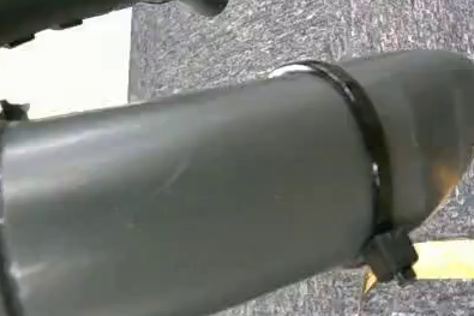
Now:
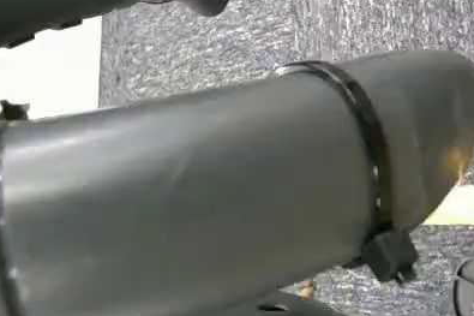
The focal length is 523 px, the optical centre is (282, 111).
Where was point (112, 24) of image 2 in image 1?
[139, 67]
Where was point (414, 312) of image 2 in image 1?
out of view
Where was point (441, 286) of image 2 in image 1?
out of view
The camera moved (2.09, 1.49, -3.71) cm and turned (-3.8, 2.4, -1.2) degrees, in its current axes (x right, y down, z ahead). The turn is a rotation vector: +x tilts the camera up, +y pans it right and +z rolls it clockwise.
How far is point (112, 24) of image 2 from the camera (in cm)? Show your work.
Match in image 1: (139, 67)
Lens distortion: small
Without the rotation = (139, 67) rotated by (3.8, -2.4, 1.2) degrees = (115, 28)
Disparity in y = 28 - 24 = 4 px, too small to triangulate
Depth by eye: about 122.2 cm
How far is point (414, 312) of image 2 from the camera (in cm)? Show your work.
Match in image 1: out of view, so can't triangulate
Depth by eye: about 65.8 cm
